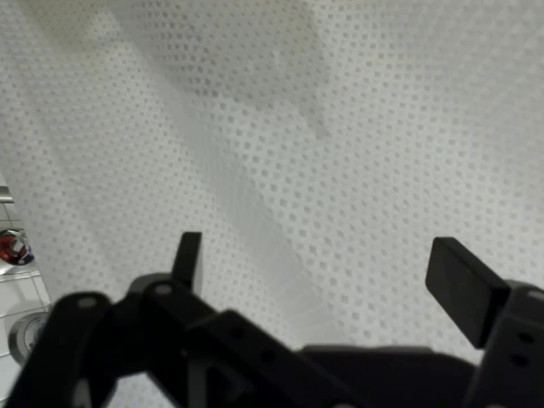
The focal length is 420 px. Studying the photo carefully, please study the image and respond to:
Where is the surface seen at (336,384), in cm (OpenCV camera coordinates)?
(1.1, 3.2, 7.4)

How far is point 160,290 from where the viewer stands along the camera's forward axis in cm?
10.9

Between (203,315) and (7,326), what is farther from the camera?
(7,326)

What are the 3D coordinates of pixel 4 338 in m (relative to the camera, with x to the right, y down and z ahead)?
(-0.503, 0.253, 0.747)

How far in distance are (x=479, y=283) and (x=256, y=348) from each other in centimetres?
8.2

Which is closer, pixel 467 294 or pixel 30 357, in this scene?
pixel 30 357

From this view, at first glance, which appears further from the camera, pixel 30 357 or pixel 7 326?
pixel 7 326

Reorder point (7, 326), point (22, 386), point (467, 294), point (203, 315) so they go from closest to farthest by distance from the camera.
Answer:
point (22, 386) < point (203, 315) < point (467, 294) < point (7, 326)

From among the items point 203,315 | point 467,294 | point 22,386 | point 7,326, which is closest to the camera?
point 22,386

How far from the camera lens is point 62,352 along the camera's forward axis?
84 mm

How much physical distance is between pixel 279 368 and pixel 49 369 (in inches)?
1.80

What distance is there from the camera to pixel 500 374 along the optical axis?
81 millimetres

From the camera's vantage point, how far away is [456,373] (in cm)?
9.1

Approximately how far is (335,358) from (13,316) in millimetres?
890

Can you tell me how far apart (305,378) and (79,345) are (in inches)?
1.92

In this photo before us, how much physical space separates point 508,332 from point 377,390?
0.111 ft

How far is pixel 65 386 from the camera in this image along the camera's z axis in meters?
0.08

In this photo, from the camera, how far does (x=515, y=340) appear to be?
3.67 inches

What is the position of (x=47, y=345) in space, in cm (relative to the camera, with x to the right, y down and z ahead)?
(-4.8, 3.0, 8.5)

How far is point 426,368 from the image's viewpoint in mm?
92

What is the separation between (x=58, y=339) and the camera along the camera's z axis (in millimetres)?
88

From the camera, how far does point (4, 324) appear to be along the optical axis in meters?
0.76
